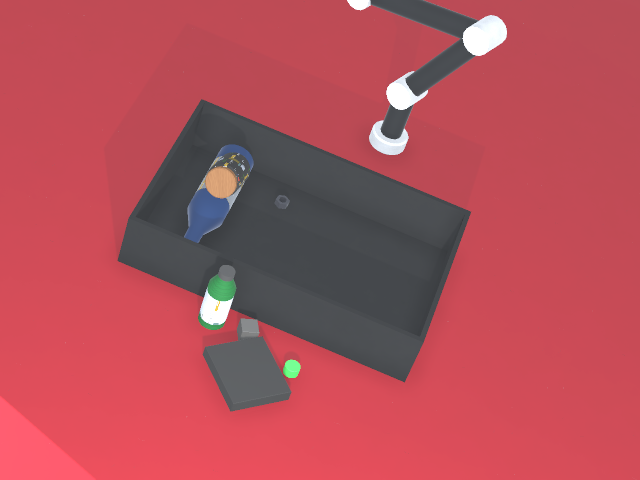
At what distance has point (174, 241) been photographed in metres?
3.066

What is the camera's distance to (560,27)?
4.090 meters

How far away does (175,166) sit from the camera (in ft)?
10.868

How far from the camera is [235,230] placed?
3283 mm

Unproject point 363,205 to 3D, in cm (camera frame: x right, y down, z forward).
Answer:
(9.0, -7.2, 339.3)

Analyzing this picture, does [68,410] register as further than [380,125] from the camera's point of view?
No

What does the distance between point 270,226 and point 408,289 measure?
1.010ft

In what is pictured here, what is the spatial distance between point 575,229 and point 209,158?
81.8cm

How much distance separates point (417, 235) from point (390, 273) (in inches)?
5.15

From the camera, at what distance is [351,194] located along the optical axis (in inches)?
133.23

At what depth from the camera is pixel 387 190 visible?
10.987ft

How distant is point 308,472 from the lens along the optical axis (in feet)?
9.557

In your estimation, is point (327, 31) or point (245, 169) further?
point (327, 31)

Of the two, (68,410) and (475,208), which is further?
(475,208)

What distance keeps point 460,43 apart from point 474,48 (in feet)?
0.154

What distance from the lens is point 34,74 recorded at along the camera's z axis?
3.452 meters

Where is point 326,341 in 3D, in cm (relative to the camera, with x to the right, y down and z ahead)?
(1.2, 19.4, 311.6)
